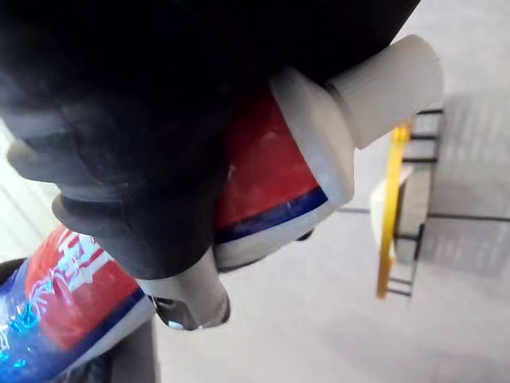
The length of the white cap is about 0.04 metres.
